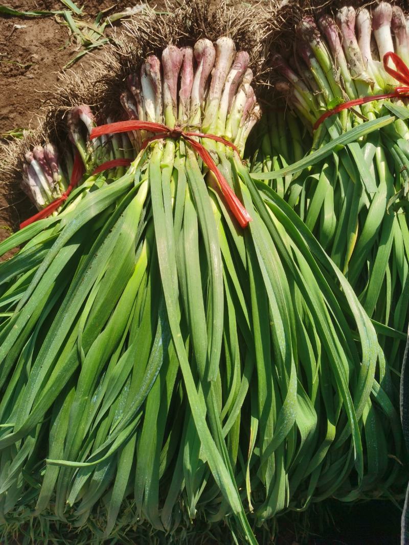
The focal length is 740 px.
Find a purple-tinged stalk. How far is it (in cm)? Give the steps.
Pixel: (218, 81)
Edges: (207, 131), (228, 38)
Span in the image = √((228 − 207)² + (131 − 38)²) = 95 px
Real span ≈ 12.0 cm
Depth = focal length × real span ÷ span in the image = 740 × 12.0 ÷ 95 = 93.5 cm
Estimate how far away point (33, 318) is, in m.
0.823
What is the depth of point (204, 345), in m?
0.773
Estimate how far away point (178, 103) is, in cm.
93.4
